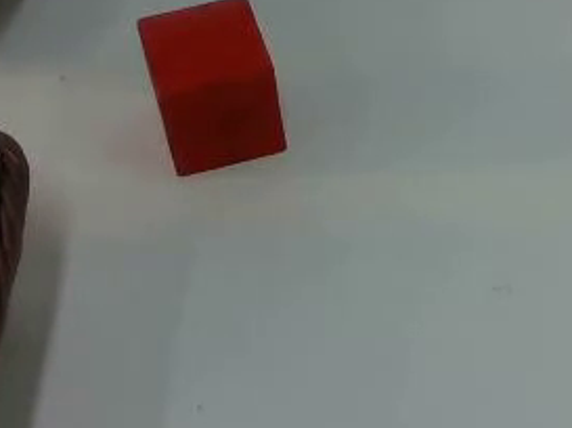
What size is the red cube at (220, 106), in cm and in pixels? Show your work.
True size ≈ 6.7 cm
Opposite edges: (195, 8), (236, 164)
Size in pixels = √((236 - 195)² + (164 - 8)²) = 161 px
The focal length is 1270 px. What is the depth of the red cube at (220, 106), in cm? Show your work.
Distance = focal length · true size / size in pixels = 1270 · 6.7 / 161 = 52.9 cm
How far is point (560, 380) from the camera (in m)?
0.468
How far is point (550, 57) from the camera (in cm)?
58.2
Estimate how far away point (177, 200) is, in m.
0.538
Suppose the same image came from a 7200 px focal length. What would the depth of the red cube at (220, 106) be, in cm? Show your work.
Distance = focal length · true size / size in pixels = 7200 · 6.7 / 161 = 299.6 cm
